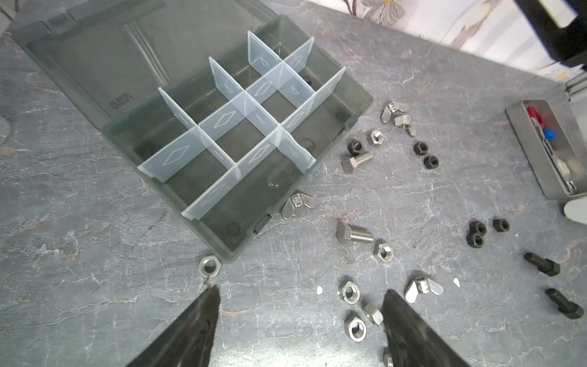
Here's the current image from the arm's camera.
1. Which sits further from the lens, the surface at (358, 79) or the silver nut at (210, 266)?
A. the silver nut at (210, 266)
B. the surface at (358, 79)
B
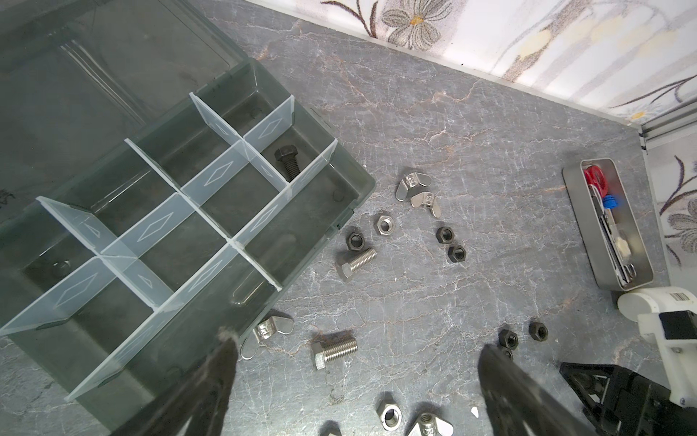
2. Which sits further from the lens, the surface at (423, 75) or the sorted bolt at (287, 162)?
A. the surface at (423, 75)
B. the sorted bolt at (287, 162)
A
